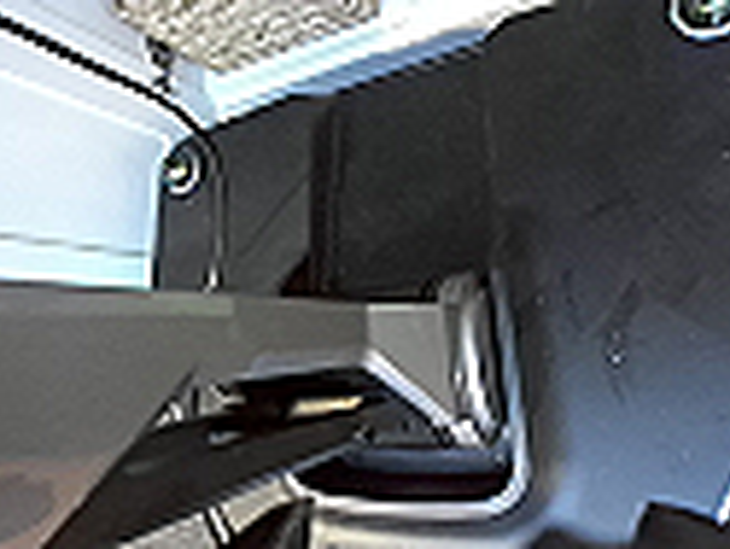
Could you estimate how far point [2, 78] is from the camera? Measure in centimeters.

59.5

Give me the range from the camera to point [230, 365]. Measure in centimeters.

17.9

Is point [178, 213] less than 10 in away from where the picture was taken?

No

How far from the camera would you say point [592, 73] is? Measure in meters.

0.404

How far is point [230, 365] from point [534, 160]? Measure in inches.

12.8

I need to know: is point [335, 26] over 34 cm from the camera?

Yes

